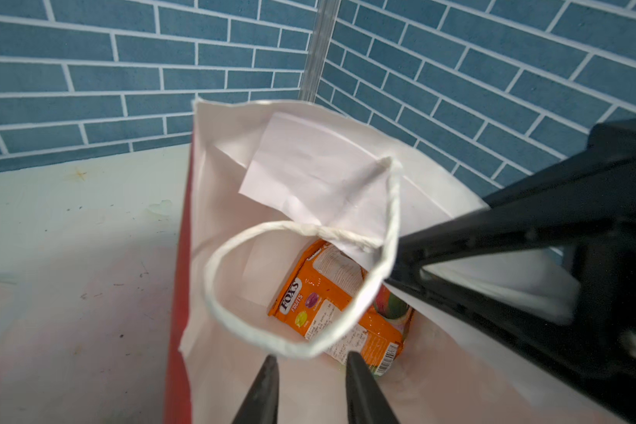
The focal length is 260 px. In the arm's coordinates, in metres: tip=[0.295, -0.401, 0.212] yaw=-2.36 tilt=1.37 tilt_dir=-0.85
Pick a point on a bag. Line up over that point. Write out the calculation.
Bag: at (320, 184)
Spot straight below the gripper: below the image
Gap right in the image ≈ -0.009 m
Gap up in the image ≈ 0.040 m
Image right, in the arm's axes = (cos(yaw), sin(yaw)) = (cos(-2.36), sin(-2.36)) = (-0.710, -0.704)
Image up, in the arm's axes = (-sin(yaw), cos(yaw)) = (0.704, -0.710)
Move = gap right · image right + gap up · image up = -0.009 · (-0.710, -0.704) + 0.040 · (0.704, -0.710) = (0.035, -0.022) m
Goal = tip + move = (0.295, -0.401) + (0.035, -0.022) = (0.330, -0.423) m
Length of the move = √(0.035² + (-0.022)²) = 0.041 m
Lined up to begin with (within 0.02 m)? 0.041 ≥ 0.02, so no
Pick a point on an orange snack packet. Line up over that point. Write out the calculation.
Orange snack packet: at (294, 307)
Spot straight below the gripper: below the image
Gap right in the image ≈ 0.026 m
Gap up in the image ≈ 0.117 m
Image right, in the arm's axes = (cos(yaw), sin(yaw)) = (cos(-2.36), sin(-2.36)) = (-0.710, -0.704)
Image up, in the arm's axes = (-sin(yaw), cos(yaw)) = (0.704, -0.710)
Move = gap right · image right + gap up · image up = 0.026 · (-0.710, -0.704) + 0.117 · (0.704, -0.710) = (0.064, -0.101) m
Goal = tip + move = (0.295, -0.401) + (0.064, -0.101) = (0.359, -0.502) m
Length of the move = √(0.064² + (-0.101)²) = 0.120 m
Lined up to begin with (within 0.02 m)? 0.120 ≥ 0.02, so no
